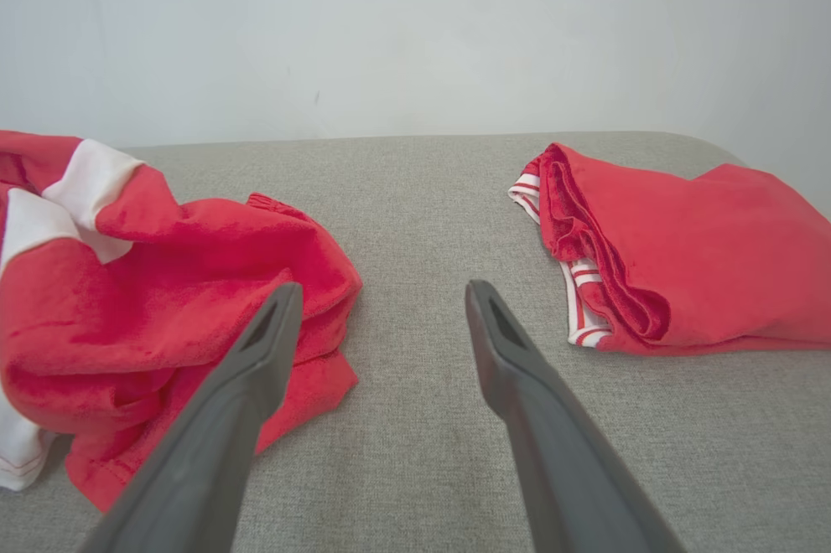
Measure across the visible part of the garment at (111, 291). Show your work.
Physical size ≈ 14.7 cm
Opposite edges: (79, 488), (133, 159)
Size in the image = √((133 − 79)² + (488 − 159)²) = 333 px
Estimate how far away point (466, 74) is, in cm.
54.6
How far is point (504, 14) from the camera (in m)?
0.502
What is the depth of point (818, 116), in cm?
55.9
